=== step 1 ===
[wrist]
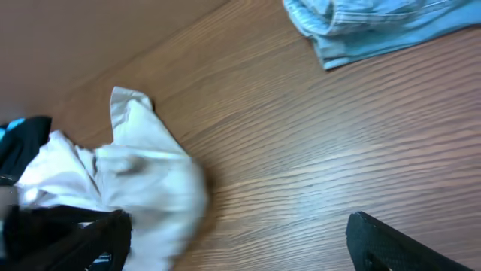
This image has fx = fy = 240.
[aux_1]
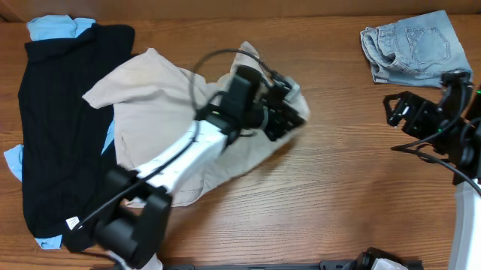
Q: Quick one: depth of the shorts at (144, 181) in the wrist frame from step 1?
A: 35.8 centimeters.
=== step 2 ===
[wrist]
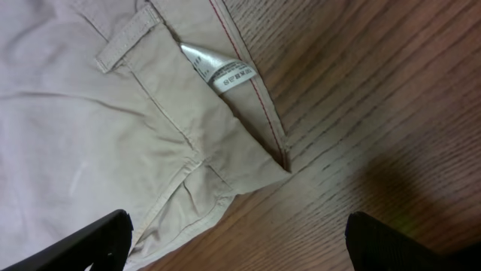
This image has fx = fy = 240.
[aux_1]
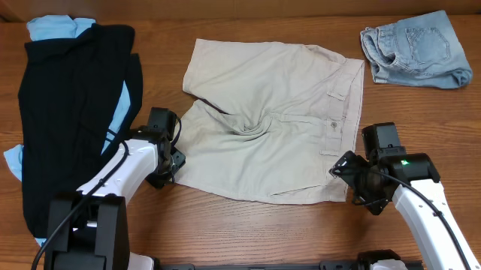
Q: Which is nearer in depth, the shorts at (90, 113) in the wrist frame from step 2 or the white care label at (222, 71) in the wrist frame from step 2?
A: The white care label.
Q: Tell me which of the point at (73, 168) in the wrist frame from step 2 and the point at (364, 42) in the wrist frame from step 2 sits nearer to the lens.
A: The point at (364, 42) in the wrist frame from step 2.
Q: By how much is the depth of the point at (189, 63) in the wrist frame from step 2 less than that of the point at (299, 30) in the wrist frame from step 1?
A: 24.0 centimeters.
